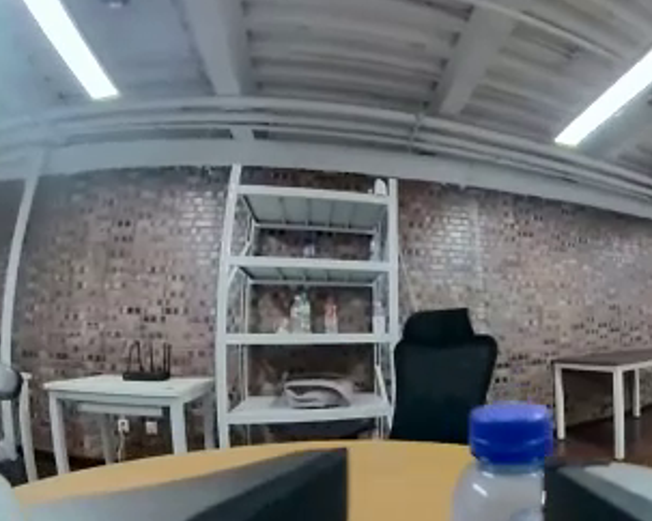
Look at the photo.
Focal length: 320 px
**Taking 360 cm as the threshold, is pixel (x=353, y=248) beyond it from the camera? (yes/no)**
no

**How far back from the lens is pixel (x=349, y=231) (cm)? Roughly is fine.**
258 cm

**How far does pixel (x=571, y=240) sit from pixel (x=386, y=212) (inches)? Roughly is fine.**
80 in

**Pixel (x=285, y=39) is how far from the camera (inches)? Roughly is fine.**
86 in

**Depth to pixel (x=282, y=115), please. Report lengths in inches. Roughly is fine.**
96 in

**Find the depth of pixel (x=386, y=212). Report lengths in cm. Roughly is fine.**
215 cm

